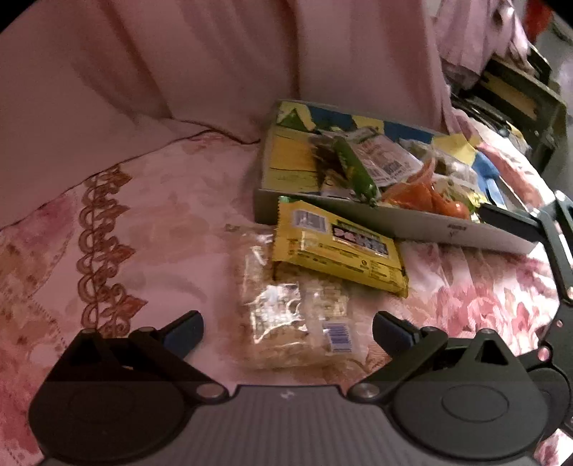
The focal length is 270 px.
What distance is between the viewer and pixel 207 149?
27.5cm

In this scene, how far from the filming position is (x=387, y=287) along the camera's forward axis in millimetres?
182

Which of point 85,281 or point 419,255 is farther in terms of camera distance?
point 419,255

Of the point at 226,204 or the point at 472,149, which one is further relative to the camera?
the point at 472,149

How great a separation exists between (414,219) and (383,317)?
0.374 ft

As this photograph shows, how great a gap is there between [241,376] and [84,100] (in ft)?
1.233

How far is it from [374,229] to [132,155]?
0.262m

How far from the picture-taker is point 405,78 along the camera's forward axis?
0.384 meters

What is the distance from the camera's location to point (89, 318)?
0.437ft

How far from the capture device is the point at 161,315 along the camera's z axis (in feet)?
0.481

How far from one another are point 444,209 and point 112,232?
29.9 centimetres

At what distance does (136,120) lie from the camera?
28.6 cm

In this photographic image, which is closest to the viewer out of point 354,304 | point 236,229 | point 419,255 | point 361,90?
point 354,304

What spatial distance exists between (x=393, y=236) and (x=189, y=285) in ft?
0.567

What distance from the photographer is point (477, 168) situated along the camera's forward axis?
34.7 centimetres

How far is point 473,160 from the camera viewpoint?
1.169ft

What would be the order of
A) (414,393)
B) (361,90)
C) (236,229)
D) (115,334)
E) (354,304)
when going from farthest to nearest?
(361,90) > (236,229) > (354,304) > (115,334) > (414,393)

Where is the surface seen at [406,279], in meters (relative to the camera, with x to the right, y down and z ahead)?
(0.091, 0.024, 0.191)

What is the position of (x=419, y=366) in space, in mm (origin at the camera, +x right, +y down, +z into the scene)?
(40, 36, 69)

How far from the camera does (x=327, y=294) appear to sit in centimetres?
16.6

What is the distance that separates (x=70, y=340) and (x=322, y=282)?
0.173 m

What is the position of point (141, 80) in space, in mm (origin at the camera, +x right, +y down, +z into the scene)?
(-192, -220, 256)

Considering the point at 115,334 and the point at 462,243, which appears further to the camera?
the point at 462,243
